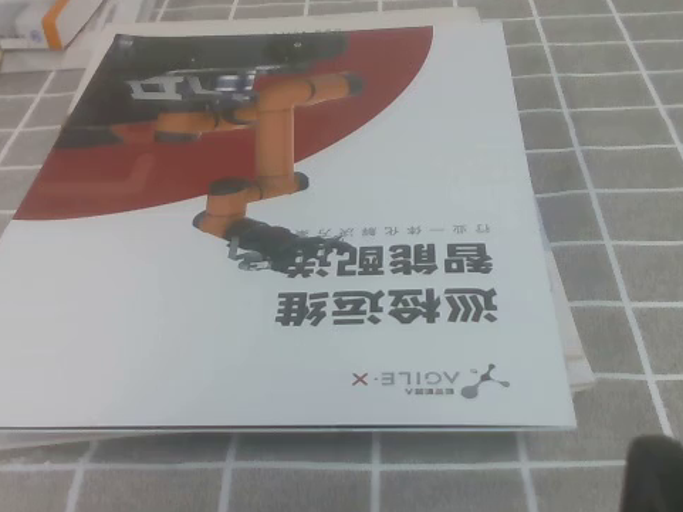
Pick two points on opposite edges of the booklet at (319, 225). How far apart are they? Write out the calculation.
True size ≈ 20.9 cm
Endpoints: (9, 227), (539, 225)
Size in pixels = √((539 - 9)² + (227 - 225)²) = 530 px
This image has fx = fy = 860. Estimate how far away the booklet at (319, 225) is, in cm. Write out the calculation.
Distance from the camera = focal length · true size / size in pixels = 860 · 20.9 / 530 = 33.9 cm
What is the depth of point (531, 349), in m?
0.279
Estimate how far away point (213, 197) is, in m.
0.352
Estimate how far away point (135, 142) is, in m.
0.383
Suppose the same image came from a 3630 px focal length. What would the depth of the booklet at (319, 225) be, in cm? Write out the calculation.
Distance from the camera = focal length · true size / size in pixels = 3630 · 20.9 / 530 = 143.1 cm
